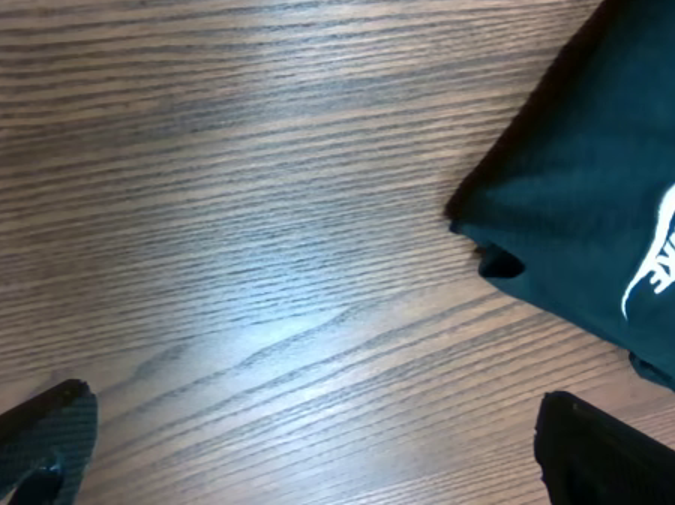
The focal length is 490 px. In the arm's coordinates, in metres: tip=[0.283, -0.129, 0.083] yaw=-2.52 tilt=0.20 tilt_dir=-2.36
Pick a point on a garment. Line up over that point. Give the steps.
Garment: at (626, 203)
Spot straight below the gripper: (265, 224)
Error right in the image ≈ 0.128 m
Error up in the image ≈ 0.010 m
Image right, in the arm's axes = (cos(yaw), sin(yaw)) = (cos(-2.52), sin(-2.52)) = (-0.813, -0.582)
Image up, in the arm's axes = (-sin(yaw), cos(yaw)) = (0.582, -0.813)
Move = error right × image right + error up × image up = 0.128 × (-0.813, -0.582) + 0.010 × (0.582, -0.813) = (-0.098, -0.083) m
Target = tip + move = (0.283, -0.129) + (-0.098, -0.083) = (0.185, -0.212) m
Length of the move = √((-0.098)² + (-0.083)²) = 0.128 m
Lined up before the move (within 0.02 m)? 0.128 ≥ 0.02, so no
